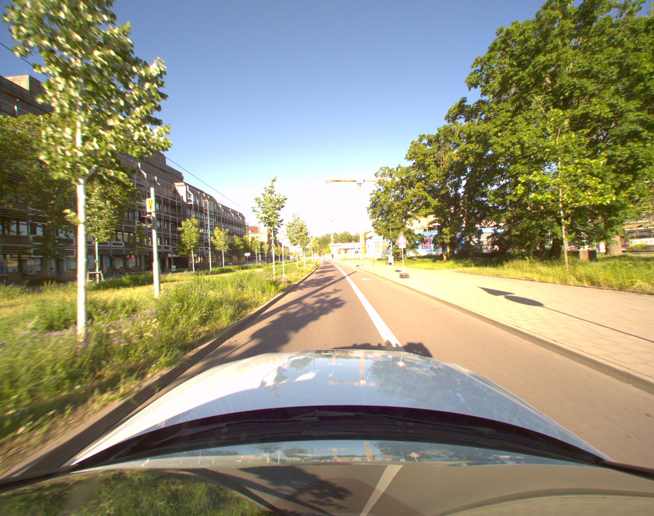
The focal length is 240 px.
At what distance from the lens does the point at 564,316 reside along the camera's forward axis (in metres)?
5.22

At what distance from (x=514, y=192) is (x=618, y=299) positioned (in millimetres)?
7125

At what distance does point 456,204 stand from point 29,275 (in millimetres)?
51620

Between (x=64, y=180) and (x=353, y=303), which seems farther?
(x=353, y=303)

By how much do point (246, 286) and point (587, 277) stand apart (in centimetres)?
1266

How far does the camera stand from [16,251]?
1080 inches

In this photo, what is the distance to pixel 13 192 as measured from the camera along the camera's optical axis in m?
22.8

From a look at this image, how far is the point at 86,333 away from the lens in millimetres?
2965

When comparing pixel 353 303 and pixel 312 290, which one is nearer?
pixel 353 303

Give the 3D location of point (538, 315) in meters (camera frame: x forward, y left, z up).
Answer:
(5.44, -4.60, -1.28)

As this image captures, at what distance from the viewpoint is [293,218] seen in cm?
2483

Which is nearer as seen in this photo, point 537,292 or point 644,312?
point 644,312

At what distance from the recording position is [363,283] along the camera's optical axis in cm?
1397

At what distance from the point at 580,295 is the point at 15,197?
42890mm

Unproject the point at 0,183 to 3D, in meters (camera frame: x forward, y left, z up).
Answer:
(19.42, 26.23, 5.74)

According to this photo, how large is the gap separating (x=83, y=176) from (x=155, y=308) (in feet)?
9.98

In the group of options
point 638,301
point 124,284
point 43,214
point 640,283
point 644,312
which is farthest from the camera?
point 43,214

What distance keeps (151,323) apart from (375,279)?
14022 millimetres

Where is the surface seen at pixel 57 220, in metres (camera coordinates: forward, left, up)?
(24.00, 26.88, 3.54)

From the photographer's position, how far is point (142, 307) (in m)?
6.41

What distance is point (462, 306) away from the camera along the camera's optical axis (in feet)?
22.4

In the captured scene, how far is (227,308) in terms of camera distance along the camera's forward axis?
18.8 feet

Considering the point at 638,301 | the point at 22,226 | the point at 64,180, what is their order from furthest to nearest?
the point at 22,226 > the point at 638,301 > the point at 64,180
